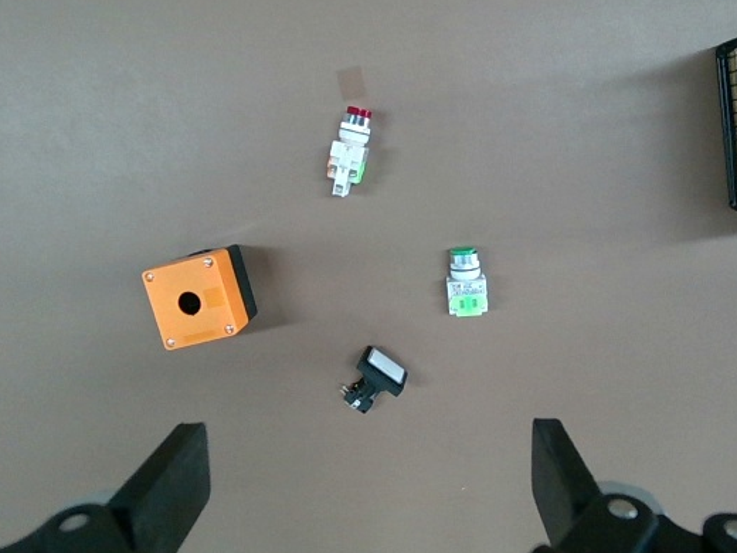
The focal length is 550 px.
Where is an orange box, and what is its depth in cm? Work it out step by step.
Pixel: (200, 294)
Edge pixels: (154, 312), (250, 283)
Size in the image = √((250 − 154)² + (312 − 283)²) = 100 px
Actual size ≈ 9.0 cm
Distance from the camera = focal length × actual size / size in the image = 550 × 9.0 / 100 = 49.5 cm
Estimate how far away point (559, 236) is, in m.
0.54
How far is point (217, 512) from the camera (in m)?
0.60
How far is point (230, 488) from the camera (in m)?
0.59
